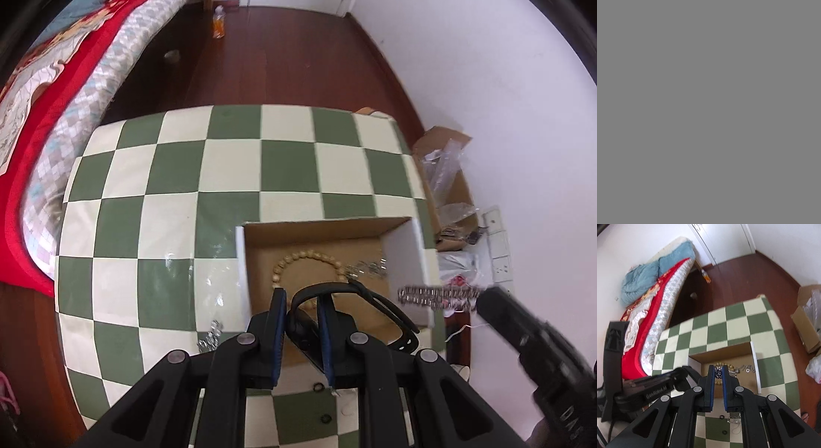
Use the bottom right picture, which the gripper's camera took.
Query: Has the bed at (653, 296) got more than 20 in of space between it and the camera? Return a boolean.
Result: true
Query: Report the depth value at point (718, 332). Report lengths in inches. A rough figure will do.
Result: approx. 15 in
Query: depth of point (675, 290)
Report lengths in inches. A rough figure will do.
Result: approx. 35 in
Query: Roughly how far is point (690, 263) from the bed at (653, 296) in the actual scene, in inches? A rough figure will do.
Result: approx. 35 in
Query: Does point (656, 315) or point (696, 271) sit farther from the camera?
Result: point (696, 271)
Query: Not the pixel distance, the real one: how far is point (675, 290) from point (696, 271), in inches? A rough figure will do.
Result: approx. 58 in
Query: i need the depth for point (690, 263)
Report lengths in inches. A rough figure will do.
Result: approx. 53 in
Query: Estimate depth: point (807, 339). Report lengths in inches. A rough figure will do.
Result: approx. 17 in
